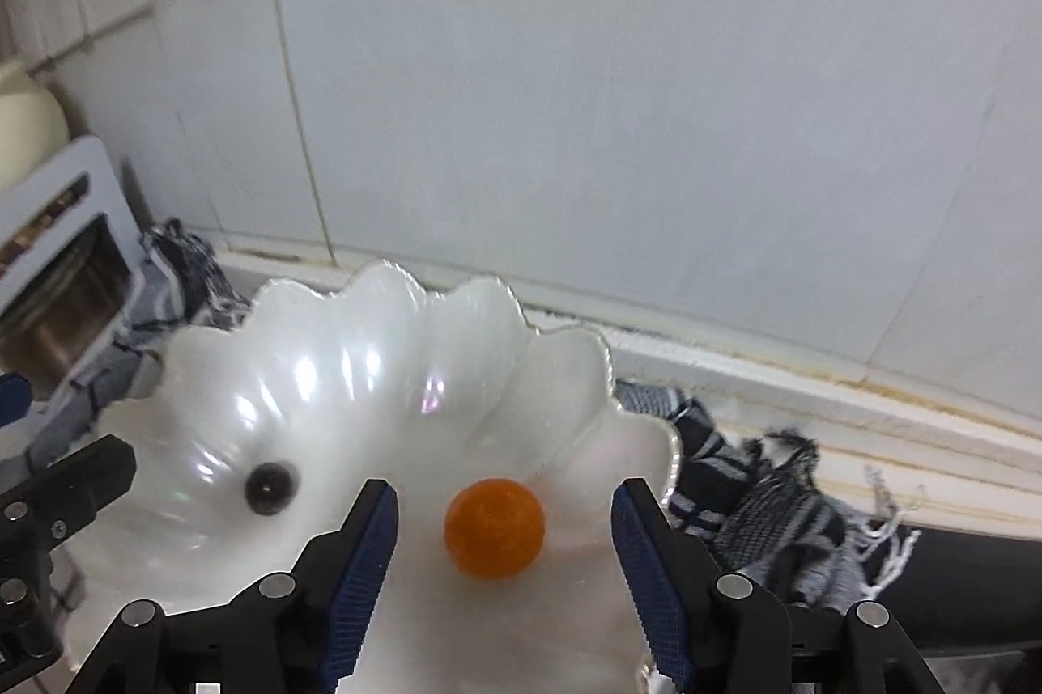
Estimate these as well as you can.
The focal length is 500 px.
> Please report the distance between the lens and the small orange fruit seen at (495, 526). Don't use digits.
eight inches
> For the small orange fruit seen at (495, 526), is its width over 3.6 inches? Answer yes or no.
no
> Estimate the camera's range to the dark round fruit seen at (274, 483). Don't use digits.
nine inches
